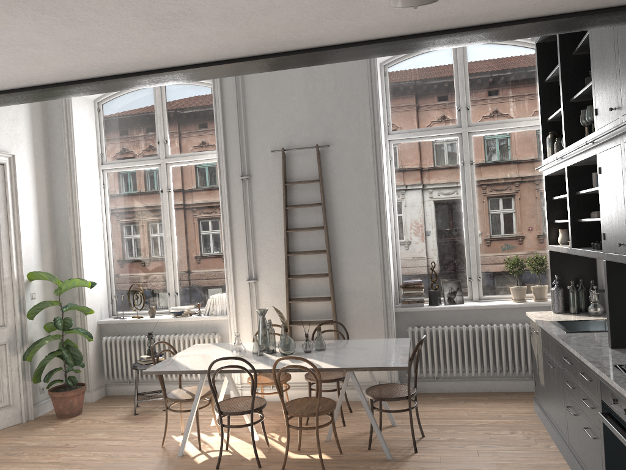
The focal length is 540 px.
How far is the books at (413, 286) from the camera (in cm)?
608.4
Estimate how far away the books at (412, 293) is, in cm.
608.1
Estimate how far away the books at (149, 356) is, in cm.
612.6
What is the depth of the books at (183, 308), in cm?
663.7
